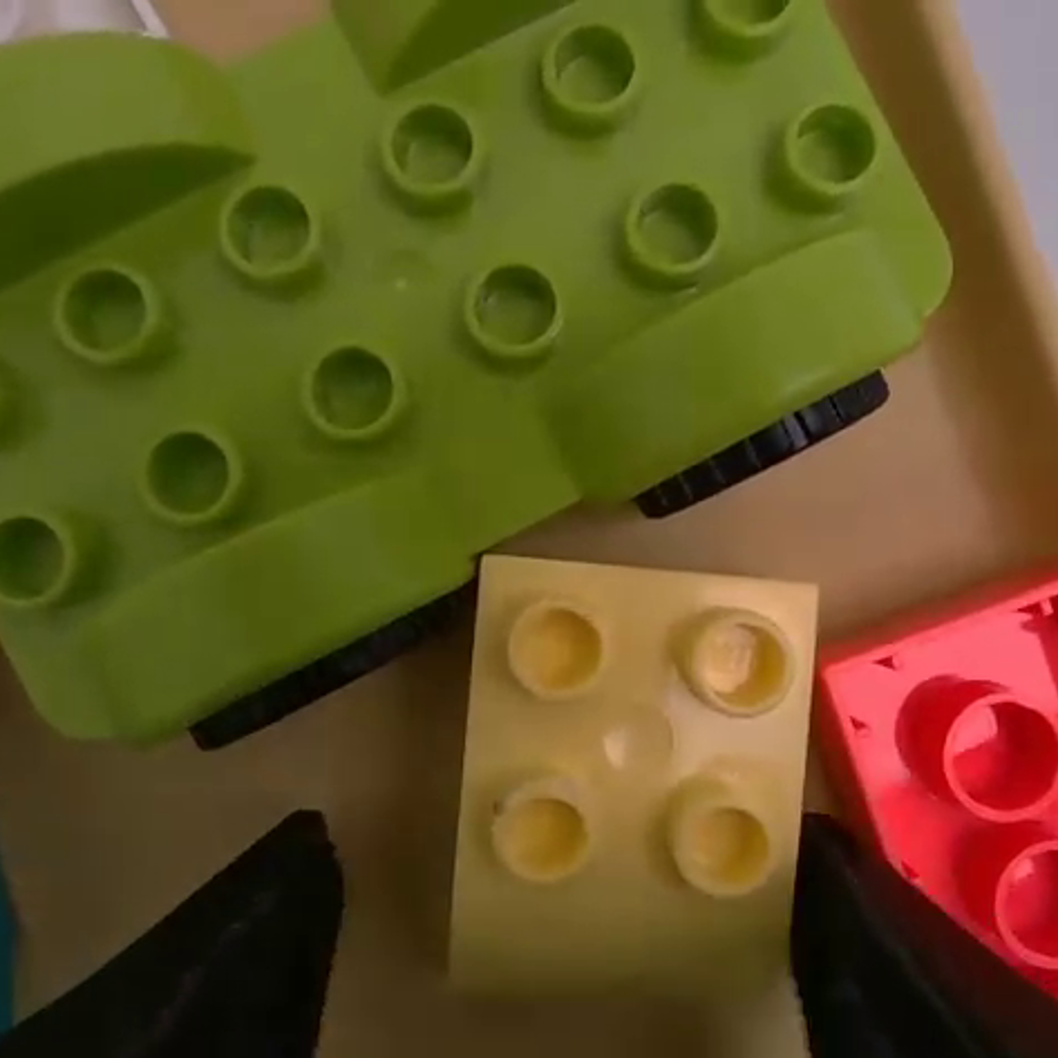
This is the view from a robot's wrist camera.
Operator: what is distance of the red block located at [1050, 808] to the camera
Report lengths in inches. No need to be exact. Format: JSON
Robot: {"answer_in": 4}
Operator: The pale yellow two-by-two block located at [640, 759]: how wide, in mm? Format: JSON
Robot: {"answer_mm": 32}
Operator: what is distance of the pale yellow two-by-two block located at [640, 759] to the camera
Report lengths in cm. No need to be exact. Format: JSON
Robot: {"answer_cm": 8}
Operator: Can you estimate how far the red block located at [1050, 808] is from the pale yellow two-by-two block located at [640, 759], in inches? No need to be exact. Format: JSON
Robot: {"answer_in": 2}
